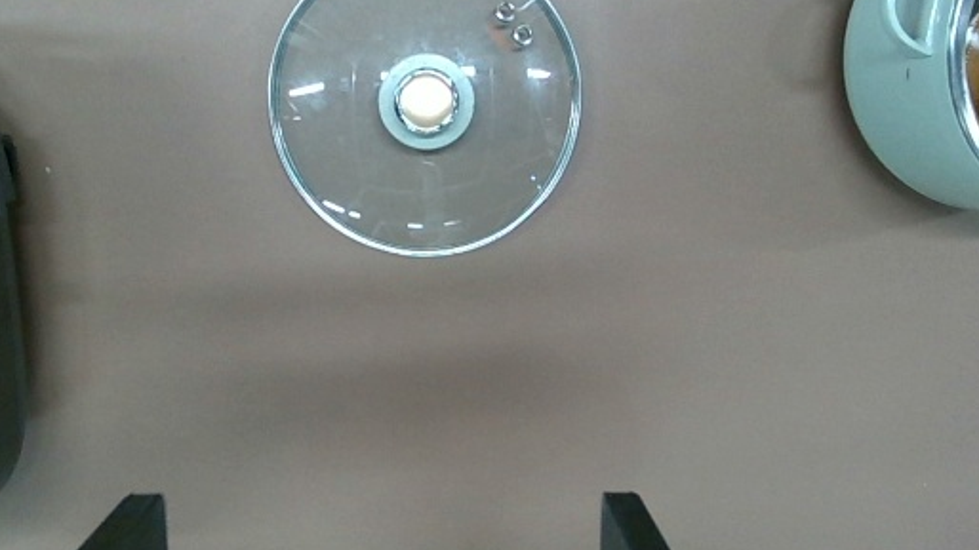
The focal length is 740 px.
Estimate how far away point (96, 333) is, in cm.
59.2
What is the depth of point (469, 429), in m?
0.612
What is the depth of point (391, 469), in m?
0.616
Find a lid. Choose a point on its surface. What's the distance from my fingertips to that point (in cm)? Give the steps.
Where the fingertips would meet: at (386, 509), depth ≈ 16.4 cm
Lid: at (423, 71), depth ≈ 53.2 cm
Forward = object depth − fingertip depth = 53.2 − 16.4 = 36.8 cm
Right of the fingertips ≈ 0.4 cm
Down from the fingertips ≈ -17.7 cm
Distance = √(forward² + right² + down²) = √(36.8² + 0.4² + (-17.7)²) = 40.8 cm
